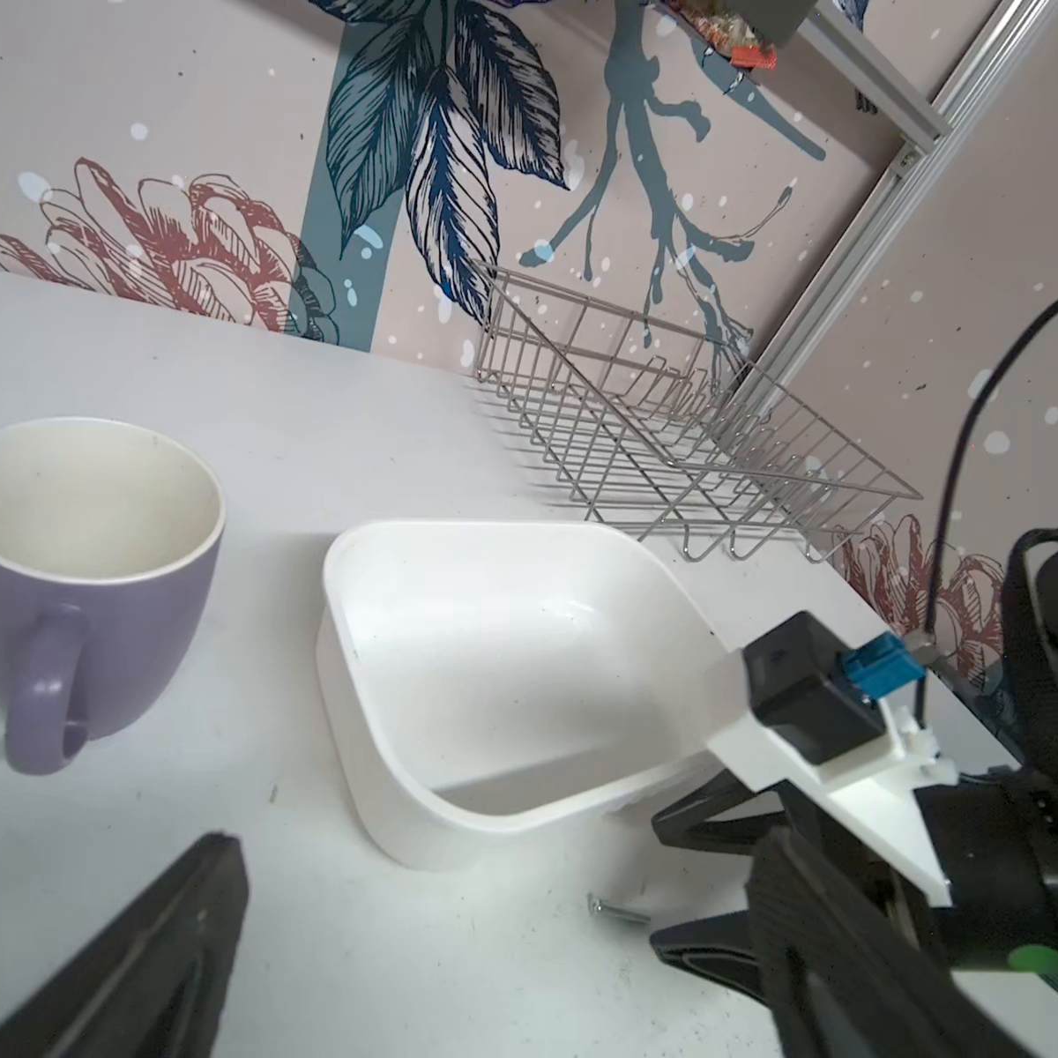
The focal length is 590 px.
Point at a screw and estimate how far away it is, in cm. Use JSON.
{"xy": [594, 905], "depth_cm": 28.4}
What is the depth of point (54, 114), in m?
0.420
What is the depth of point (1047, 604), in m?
0.189
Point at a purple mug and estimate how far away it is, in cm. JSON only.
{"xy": [83, 509], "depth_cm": 24.4}
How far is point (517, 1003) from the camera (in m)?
0.241
